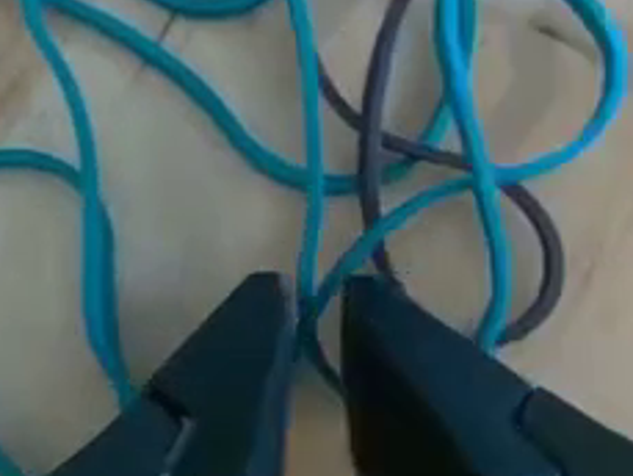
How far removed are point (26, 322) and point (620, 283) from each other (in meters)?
0.077

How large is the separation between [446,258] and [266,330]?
1.48 inches

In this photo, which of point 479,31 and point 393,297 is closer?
point 393,297

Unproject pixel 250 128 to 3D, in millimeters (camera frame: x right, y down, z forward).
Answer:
(-9, -14, 118)

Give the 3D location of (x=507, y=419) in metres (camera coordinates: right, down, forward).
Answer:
(0.015, 0.014, 0.074)

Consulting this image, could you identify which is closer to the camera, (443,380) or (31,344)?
(443,380)

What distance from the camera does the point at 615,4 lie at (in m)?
0.131

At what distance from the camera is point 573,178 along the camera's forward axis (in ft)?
0.409

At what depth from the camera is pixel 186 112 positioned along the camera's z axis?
11.7cm

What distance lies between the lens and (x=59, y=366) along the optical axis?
108 millimetres

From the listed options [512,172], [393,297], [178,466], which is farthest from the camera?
[512,172]

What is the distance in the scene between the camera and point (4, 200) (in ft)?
0.364

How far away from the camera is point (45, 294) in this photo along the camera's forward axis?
0.359 feet

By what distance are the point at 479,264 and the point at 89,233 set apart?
50 mm

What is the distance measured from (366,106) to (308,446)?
0.142ft

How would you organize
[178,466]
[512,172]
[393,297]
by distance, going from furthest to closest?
1. [512,172]
2. [393,297]
3. [178,466]

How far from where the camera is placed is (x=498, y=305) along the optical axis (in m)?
0.118

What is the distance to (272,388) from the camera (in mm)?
78

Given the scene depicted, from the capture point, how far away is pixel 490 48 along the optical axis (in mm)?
127

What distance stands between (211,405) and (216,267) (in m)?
0.042

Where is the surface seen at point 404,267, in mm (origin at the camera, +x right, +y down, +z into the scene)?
(11, 4, 118)

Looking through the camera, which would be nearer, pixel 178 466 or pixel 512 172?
pixel 178 466

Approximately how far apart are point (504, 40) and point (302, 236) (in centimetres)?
4.1
